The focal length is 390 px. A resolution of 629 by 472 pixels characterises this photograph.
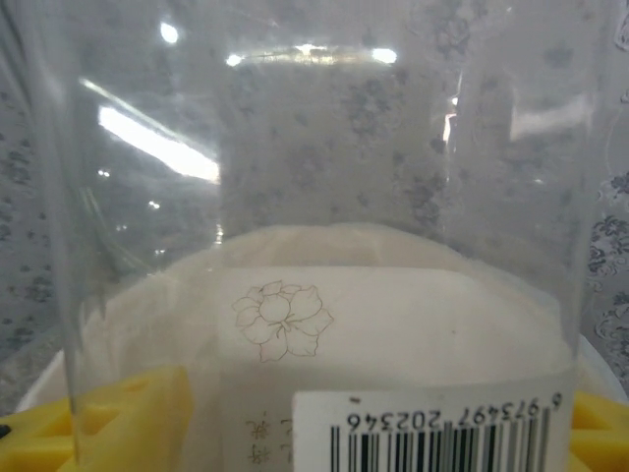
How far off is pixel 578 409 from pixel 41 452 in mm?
87

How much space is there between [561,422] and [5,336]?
0.766 metres

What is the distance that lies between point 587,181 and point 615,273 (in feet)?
0.234

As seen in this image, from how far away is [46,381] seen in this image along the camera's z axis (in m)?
0.180

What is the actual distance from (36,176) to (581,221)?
676mm

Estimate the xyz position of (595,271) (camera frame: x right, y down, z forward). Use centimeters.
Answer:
(19.4, 2.5, 26.4)

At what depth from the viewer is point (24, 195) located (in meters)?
0.560

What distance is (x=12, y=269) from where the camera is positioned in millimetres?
578

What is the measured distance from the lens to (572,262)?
0.878 ft

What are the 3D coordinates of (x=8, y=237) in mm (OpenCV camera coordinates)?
(-453, 2, 560)

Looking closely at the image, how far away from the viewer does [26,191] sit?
0.561 meters

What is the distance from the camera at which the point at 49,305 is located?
0.644 metres

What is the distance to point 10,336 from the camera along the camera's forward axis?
605 mm

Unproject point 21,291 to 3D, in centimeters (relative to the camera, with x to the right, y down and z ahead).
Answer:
(-46.4, 8.7, 59.8)

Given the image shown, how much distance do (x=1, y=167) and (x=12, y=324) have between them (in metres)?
0.252

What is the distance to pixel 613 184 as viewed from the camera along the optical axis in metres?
0.231

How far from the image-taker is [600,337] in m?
0.288
